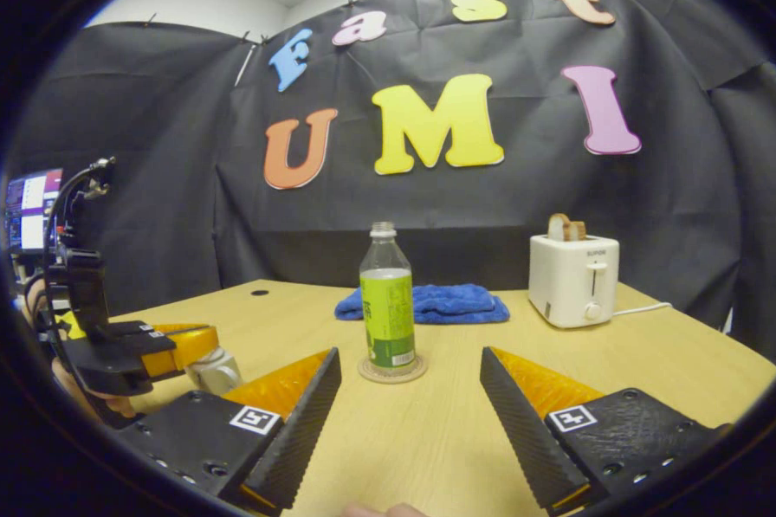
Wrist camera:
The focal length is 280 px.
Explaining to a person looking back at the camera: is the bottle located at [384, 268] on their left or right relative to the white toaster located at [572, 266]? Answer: right
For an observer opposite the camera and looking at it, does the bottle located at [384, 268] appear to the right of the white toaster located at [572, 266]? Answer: yes
